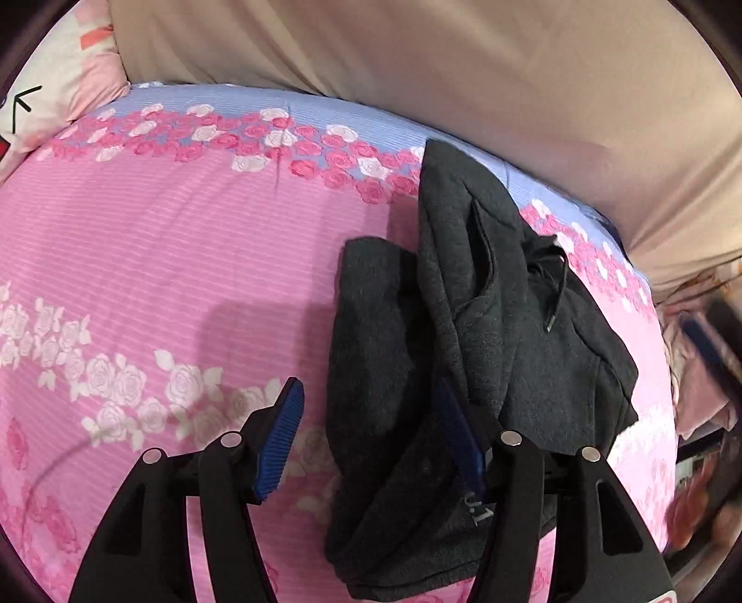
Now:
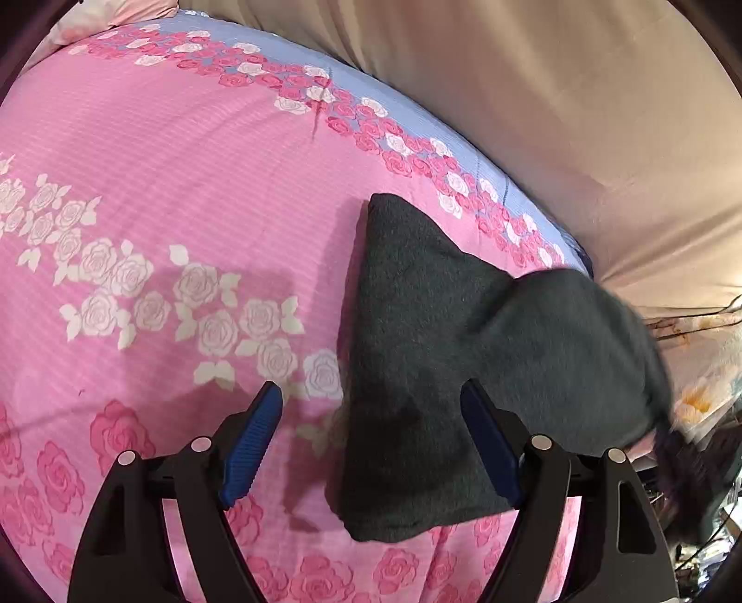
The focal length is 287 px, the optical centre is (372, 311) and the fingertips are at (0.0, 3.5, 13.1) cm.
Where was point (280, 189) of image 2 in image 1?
[248, 264]
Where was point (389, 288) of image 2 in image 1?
[371, 348]
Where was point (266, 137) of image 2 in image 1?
[227, 209]
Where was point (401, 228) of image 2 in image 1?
[372, 284]
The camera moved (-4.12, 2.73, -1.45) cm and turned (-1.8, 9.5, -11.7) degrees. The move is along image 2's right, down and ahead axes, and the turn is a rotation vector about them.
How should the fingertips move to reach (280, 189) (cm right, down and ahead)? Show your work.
Same point in image 1: (248, 264)
Lens distortion: noticeable, but triangulation still works here
Corrected for the turn = (248, 264) rotated by (1.8, -9.5, 11.7) degrees = (201, 218)
Parallax in x = 201 - 280 = -79 px
Pixels from centre = 201 - 372 = -171 px
Depth = (focal length × move right - pixels from centre × move ahead) / parallax = (287 × (-4.12) - (-171) × (-1.45)) / (-79) = (-1182.44 - 247.95) / (-79) = -1430.39 / (-79) = 18.1 cm
Right of the camera ≈ -6.4 cm
Down from the camera ≈ -8.5 cm
Offset = (right, down, depth) - fingertips = (-6.4, -8.5, 18.1) - (0.0, 3.5, 13.1) = (-6.4, -12.0, 5.0) cm
Is that point where the fingertips would close? no
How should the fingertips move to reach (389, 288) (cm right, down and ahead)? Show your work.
Same point in image 1: (371, 348)
Lens distortion: small
Corrected for the turn = (371, 348) rotated by (1.8, -9.5, 11.7) degrees = (317, 334)
Parallax in x = 317 - 389 = -72 px
Pixels from centre = 317 - 372 = -55 px
Depth = (focal length × move right - pixels from centre × move ahead) / parallax = (287 × (-4.12) - (-55) × (-1.45)) / (-72) = (-1182.44 - 79.75) / (-72) = -1262.19 / (-72) = 17.5 cm
Right of the camera = (x - centre x) × depth / focal length = (389 - 372) × 17.5 / 287 = 1.0 cm
Down from the camera = (y - centre y) × depth / focal length = (288 - 311) × 17.5 / 287 = -1.4 cm
Offset = (right, down, depth) - fingertips = (1.0, -1.4, 17.5) - (0.0, 3.5, 13.1) = (1.0, -4.9, 4.4) cm
Is that point where the fingertips would close? no
